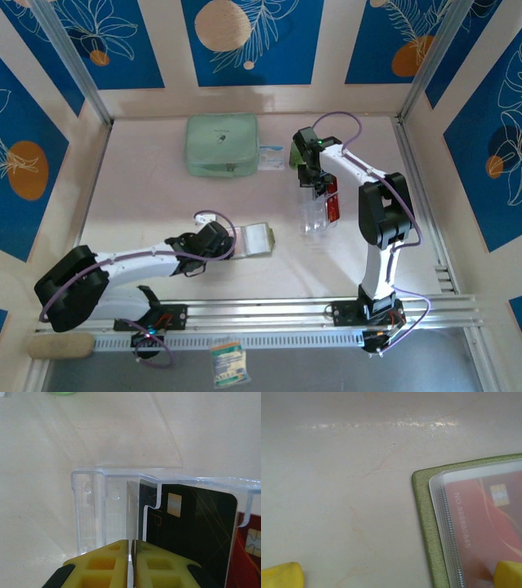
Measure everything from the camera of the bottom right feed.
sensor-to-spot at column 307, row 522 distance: 0.103 metres.
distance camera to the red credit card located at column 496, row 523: 0.098 metres.
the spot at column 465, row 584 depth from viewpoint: 0.094 metres.
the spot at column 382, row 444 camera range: 0.113 metres.
